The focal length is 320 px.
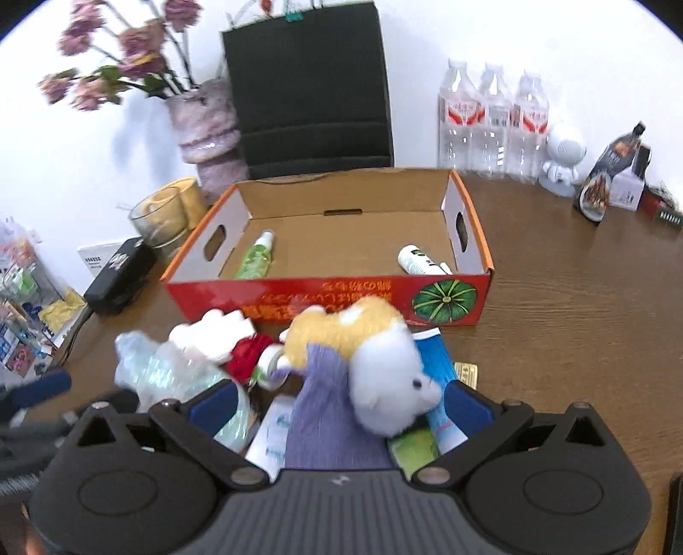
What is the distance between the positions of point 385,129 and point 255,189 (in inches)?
8.69

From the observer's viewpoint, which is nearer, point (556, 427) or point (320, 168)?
point (556, 427)

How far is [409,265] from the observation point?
1.103ft

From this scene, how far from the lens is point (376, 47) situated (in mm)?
336

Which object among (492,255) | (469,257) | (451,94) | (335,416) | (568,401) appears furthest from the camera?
(451,94)

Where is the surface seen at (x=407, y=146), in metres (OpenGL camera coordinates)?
(0.124, 0.311, -0.552)

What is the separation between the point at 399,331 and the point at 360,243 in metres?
0.207

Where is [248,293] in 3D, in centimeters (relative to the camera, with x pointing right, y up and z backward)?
(-9.1, 1.3, -29.6)

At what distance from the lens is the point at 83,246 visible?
936 millimetres

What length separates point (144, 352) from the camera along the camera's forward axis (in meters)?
0.231

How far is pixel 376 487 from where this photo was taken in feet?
0.172

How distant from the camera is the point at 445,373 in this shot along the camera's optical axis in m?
0.246

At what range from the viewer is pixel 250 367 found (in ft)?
0.826

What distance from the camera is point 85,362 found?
1.085 feet

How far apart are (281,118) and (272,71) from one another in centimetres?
8.4

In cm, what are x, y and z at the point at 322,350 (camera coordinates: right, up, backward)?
(-1.4, -2.9, -20.8)

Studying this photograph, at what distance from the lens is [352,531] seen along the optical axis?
0.137 feet

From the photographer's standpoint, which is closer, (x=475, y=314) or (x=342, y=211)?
(x=475, y=314)

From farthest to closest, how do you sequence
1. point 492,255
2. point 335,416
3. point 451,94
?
point 451,94 > point 492,255 > point 335,416

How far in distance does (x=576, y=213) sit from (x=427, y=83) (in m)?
0.346

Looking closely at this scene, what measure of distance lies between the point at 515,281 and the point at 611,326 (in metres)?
0.135

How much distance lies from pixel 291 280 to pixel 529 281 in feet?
0.890

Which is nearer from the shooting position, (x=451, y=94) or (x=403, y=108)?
(x=451, y=94)
